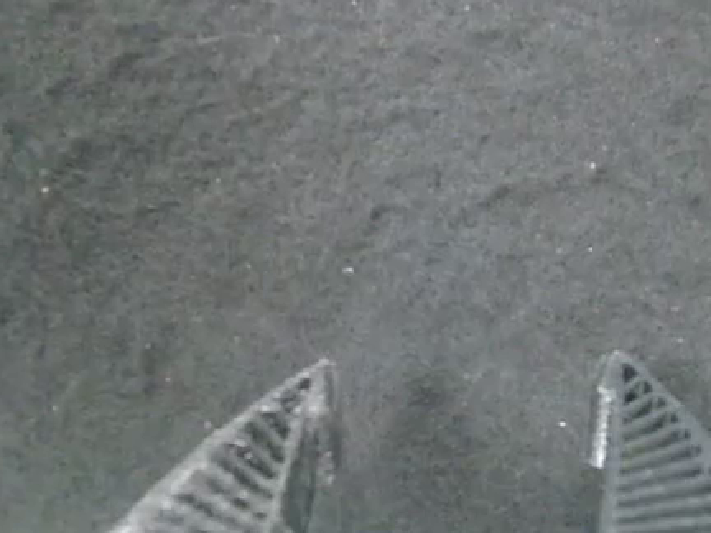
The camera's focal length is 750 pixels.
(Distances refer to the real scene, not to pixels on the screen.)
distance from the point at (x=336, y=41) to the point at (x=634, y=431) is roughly 4 in
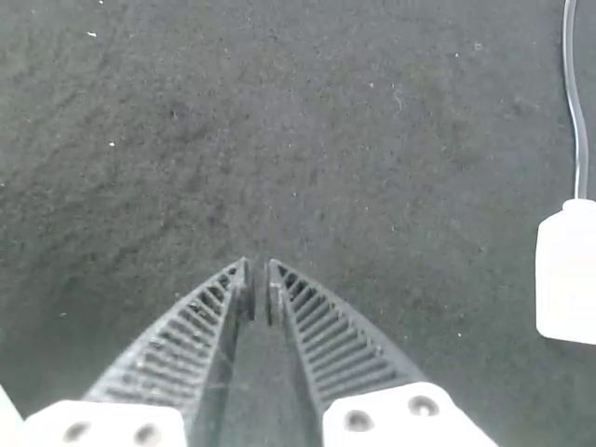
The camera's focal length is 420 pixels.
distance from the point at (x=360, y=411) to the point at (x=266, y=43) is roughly 7 in
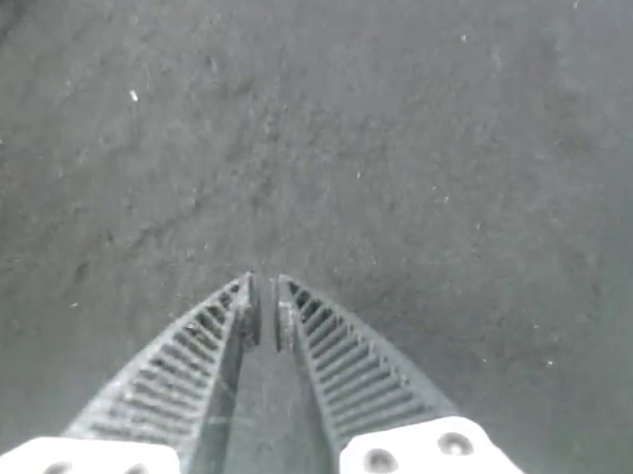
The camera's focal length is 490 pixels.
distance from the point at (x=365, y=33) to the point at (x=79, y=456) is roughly 6 in
